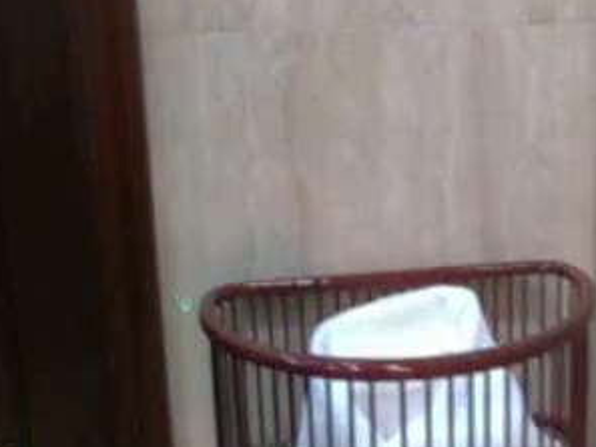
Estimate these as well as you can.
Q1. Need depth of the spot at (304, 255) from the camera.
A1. About 676 mm.

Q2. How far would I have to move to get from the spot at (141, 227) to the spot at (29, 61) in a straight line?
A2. About 206 mm.

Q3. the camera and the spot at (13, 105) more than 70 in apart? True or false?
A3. False.

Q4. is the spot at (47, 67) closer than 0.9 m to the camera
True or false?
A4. True.

